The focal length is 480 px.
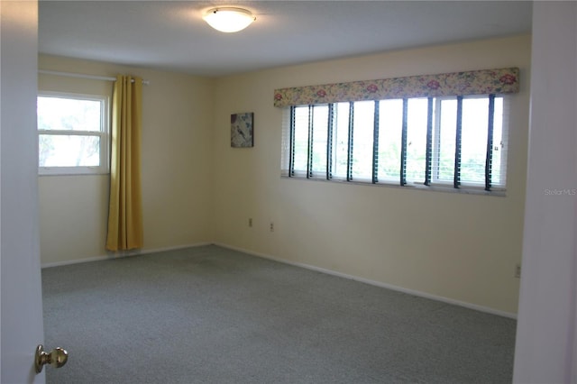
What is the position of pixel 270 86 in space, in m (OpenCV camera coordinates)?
(-0.22, -1.26, 5.80)

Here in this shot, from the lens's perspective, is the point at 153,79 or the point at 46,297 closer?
the point at 46,297

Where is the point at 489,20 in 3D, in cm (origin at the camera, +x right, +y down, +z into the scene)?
(142, -122, 342)

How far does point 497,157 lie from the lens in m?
4.03

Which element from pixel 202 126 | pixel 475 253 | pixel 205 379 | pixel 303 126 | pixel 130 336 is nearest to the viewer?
pixel 205 379

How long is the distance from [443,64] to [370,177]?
1296 millimetres

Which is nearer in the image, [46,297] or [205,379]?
[205,379]

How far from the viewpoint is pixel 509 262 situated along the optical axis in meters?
3.96

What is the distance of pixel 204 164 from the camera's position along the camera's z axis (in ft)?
21.7

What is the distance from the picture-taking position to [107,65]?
559 cm

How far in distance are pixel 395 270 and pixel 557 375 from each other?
4017mm

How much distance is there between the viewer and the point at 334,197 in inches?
204

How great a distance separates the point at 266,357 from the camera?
3.08 m

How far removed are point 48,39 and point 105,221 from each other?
87.0 inches

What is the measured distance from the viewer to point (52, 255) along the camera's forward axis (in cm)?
532

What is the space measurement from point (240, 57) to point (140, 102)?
4.93ft

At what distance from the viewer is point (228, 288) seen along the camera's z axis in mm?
4605

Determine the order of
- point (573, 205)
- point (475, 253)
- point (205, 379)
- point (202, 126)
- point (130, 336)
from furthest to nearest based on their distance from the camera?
point (202, 126), point (475, 253), point (130, 336), point (205, 379), point (573, 205)

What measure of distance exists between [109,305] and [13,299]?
3447mm

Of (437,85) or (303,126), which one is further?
(303,126)

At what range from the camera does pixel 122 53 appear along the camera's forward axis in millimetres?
4980

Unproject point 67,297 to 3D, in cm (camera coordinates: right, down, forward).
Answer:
(-195, 93, 425)

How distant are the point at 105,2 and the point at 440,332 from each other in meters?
3.31
